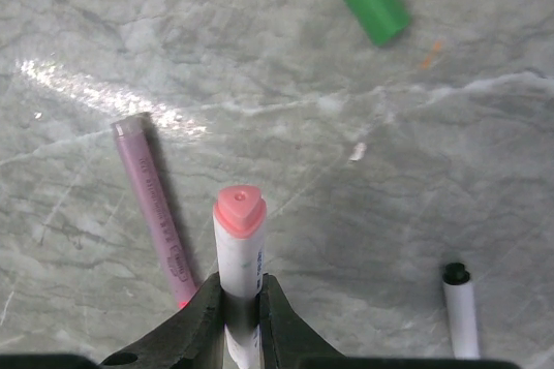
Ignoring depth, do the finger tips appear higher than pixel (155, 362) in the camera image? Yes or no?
Yes.

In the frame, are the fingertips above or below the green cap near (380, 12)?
Below.

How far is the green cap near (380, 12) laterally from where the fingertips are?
Right: 4.1cm.

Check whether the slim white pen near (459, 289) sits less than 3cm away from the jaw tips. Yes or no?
No.

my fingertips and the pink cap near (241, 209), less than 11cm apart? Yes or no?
Yes.

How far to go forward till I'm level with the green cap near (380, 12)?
4.4cm.

